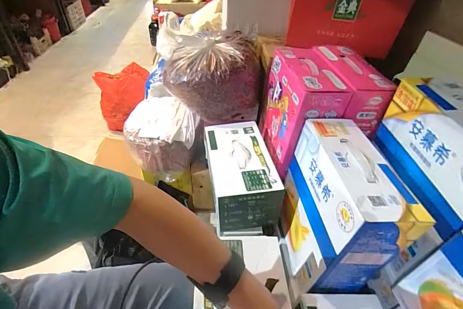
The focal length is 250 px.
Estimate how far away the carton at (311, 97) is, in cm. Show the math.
Edge pixels: (348, 87), (273, 164)
Actual size ≈ 29.3 cm
Apparent size = √((348 − 273)² + (164 − 87)²) = 107 px
Depth = focal length × actual size ÷ apparent size = 250 × 29.3 ÷ 107 = 68.5 cm
